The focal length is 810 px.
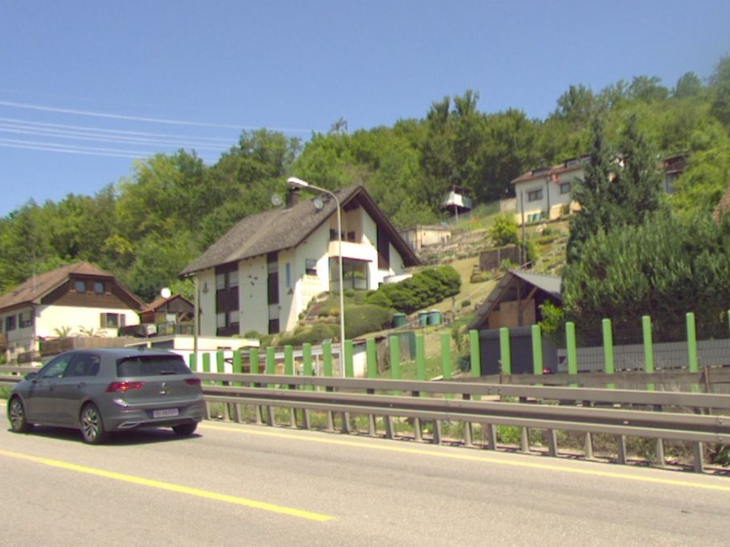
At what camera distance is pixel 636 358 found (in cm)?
2001

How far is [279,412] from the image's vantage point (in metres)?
16.1

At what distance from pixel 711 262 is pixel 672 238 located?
167cm

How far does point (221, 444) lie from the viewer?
12439 mm

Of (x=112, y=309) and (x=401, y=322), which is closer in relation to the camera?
(x=401, y=322)

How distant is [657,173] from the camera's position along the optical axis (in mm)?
25844

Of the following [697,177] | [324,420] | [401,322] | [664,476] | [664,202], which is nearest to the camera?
[664,476]

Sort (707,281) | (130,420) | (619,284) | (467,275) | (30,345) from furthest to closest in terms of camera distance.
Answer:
1. (30,345)
2. (467,275)
3. (619,284)
4. (707,281)
5. (130,420)

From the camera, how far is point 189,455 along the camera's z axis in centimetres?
1138

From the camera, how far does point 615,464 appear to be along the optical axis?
32.3ft

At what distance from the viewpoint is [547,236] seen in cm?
6505

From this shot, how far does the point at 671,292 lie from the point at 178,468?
12.9 m

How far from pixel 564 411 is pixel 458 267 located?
5896 centimetres

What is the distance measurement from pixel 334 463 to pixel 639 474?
3.79 meters

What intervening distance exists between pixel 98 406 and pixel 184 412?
1.64m

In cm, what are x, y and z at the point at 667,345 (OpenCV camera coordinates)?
(750, 173, 1941)

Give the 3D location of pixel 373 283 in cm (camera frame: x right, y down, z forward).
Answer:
(67, 69, 5868)

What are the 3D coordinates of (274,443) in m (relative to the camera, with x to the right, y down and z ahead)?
(-1.38, 2.55, 12.43)

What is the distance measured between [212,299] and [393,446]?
166ft

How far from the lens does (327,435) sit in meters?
13.4

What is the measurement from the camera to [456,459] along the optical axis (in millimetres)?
10569

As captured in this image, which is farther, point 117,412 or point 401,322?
point 401,322

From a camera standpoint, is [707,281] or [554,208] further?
[554,208]
